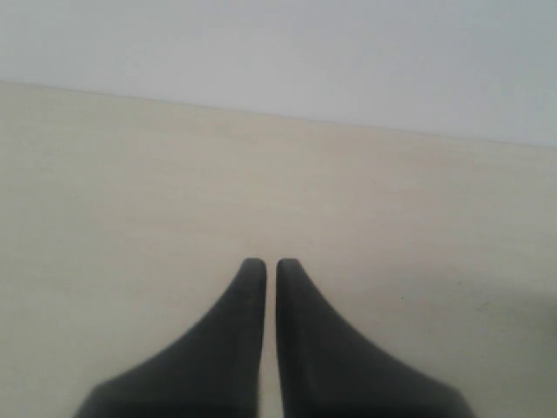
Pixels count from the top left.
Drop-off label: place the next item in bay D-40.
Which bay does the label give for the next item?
The label says the next item goes in bay D-40.
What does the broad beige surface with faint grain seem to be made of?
It seems to be made of wood or a wood-look material.
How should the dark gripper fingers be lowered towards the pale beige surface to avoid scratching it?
Slowly and gently
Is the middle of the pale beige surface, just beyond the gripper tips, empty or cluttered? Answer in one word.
Empty
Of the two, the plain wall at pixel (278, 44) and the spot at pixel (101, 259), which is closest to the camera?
the spot at pixel (101, 259)
